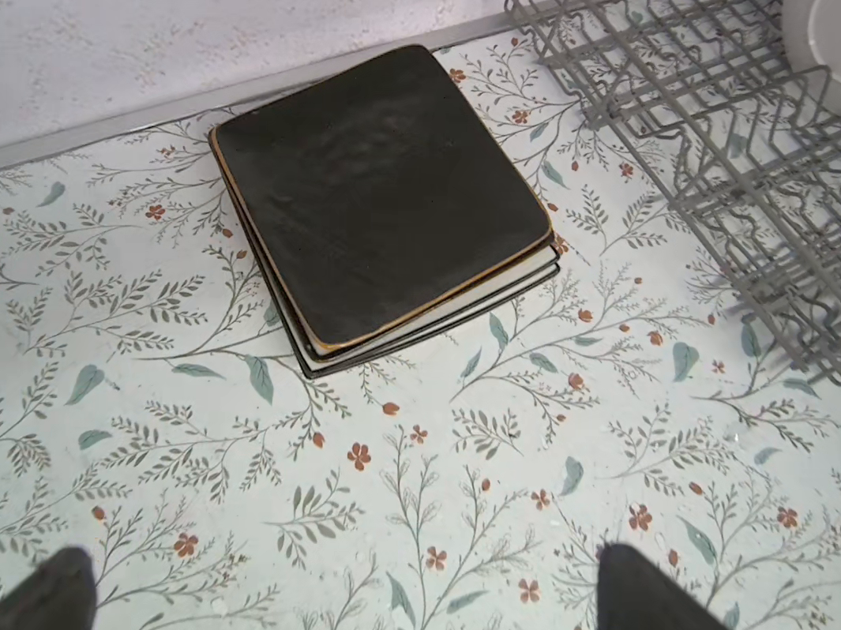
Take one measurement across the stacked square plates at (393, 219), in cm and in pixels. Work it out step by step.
Real span ≈ 22.0 cm
Opposite edges: (332, 76), (442, 333)
Apparent span = √((442 - 332)² + (333 - 76)²) = 280 px
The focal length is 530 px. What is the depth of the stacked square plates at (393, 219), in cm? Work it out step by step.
Distance = focal length × real span / apparent span = 530 × 22.0 / 280 = 41.6 cm
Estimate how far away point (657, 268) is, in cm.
44.9
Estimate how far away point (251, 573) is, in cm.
35.0
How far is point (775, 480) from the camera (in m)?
0.380
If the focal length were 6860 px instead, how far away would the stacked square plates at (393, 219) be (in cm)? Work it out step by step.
Distance = focal length × real span / apparent span = 6860 × 22.0 / 280 = 539.0 cm
